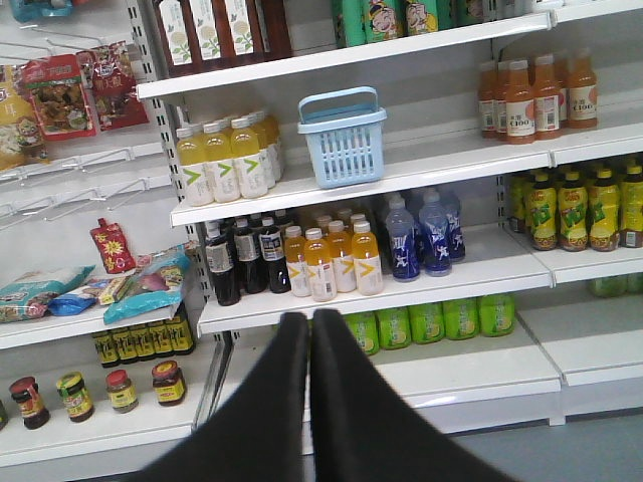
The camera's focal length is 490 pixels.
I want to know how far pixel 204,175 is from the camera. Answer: The camera is 1.16 m from pixel 204,175.
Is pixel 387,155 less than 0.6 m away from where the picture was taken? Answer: no
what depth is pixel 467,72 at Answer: 1.40 m.
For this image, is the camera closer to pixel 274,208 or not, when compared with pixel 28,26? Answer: yes
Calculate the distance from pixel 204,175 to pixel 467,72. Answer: About 0.79 m apart.
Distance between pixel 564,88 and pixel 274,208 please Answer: That's roughly 0.81 m.
